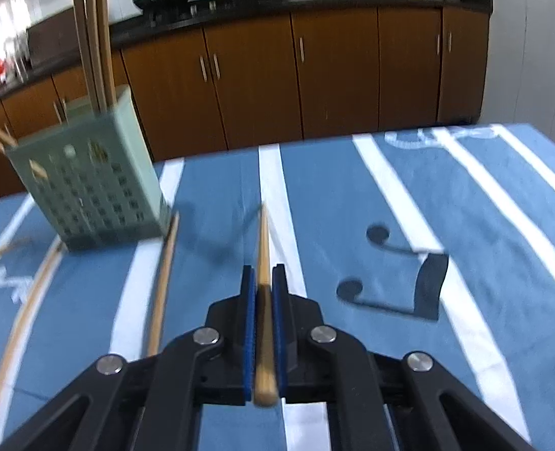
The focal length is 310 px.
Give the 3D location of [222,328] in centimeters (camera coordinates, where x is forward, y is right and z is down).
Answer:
(8.4, -1.5, 3.0)

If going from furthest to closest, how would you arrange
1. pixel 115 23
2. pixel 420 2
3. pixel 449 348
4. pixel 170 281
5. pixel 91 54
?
pixel 115 23, pixel 420 2, pixel 170 281, pixel 449 348, pixel 91 54

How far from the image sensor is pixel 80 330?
0.223 meters

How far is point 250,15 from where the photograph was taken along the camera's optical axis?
108.0 cm

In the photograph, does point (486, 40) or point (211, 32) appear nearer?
point (211, 32)

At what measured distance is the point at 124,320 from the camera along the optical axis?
0.231m

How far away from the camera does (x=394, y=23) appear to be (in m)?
1.163

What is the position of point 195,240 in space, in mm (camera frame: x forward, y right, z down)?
(296, -80, 15)

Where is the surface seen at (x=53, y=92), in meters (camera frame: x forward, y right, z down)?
(1.093, -1.056, -0.605)

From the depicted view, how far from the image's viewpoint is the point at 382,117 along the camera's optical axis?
150.1 cm

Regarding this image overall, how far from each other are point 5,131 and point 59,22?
748 millimetres

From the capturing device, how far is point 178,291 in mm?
251

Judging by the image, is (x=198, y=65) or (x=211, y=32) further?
(x=198, y=65)

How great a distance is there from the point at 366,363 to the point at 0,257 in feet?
1.496

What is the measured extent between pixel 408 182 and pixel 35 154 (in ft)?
1.261

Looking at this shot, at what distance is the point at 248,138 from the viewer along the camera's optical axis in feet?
4.829

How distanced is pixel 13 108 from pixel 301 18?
58.53 inches

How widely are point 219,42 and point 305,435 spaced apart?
134.9 cm

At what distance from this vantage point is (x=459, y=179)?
327mm

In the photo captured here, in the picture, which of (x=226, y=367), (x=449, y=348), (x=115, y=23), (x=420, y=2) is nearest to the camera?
(x=226, y=367)

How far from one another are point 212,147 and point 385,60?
3.134 ft

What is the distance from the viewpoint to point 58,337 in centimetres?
21.6

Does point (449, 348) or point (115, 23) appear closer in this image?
point (449, 348)
